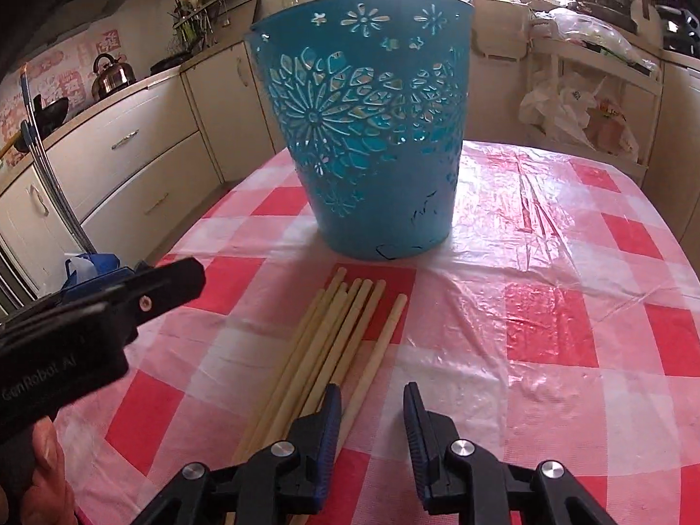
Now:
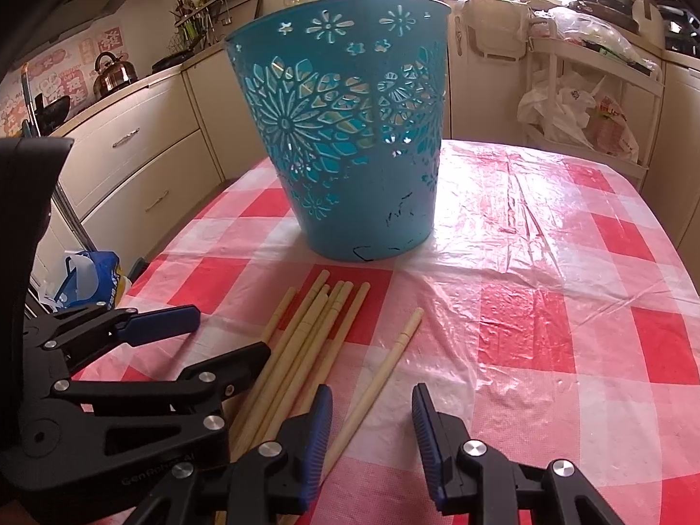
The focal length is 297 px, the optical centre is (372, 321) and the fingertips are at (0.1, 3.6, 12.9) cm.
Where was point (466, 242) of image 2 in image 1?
[485, 241]
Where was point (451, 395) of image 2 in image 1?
[484, 392]
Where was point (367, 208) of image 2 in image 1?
[393, 206]
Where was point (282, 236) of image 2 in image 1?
[298, 235]
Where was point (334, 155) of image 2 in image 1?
[363, 151]
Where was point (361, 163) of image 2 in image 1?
[390, 160]
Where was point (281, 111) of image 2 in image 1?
[309, 104]
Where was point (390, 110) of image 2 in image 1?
[420, 108]
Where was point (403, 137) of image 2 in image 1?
[432, 136]
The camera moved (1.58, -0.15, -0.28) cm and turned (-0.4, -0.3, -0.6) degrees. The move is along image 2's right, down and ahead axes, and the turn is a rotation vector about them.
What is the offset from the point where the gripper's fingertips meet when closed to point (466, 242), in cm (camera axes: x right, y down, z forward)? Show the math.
Same point in image 1: (485, 241)
Lens distortion: too large to triangulate
Estimated depth: about 19.3 cm
Right of the camera: about 6.5 cm
Down from the camera: about -5.5 cm
Offset = (right, down, depth) - fingertips = (6.5, -5.5, 19.3) - (0.1, 3.6, 12.9) = (6.4, -9.1, 6.4) cm
Between the fingers? no
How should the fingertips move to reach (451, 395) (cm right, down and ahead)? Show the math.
Same point in image 1: (484, 392)
Lens distortion: too large to triangulate
Estimated depth: about 12.9 cm
Right of the camera: about 3.6 cm
Down from the camera: about 3.4 cm
Offset = (right, down, depth) - fingertips = (3.6, 3.4, 12.9) - (0.1, 3.6, 12.9) = (3.5, -0.2, 0.0) cm
Between the fingers? maybe
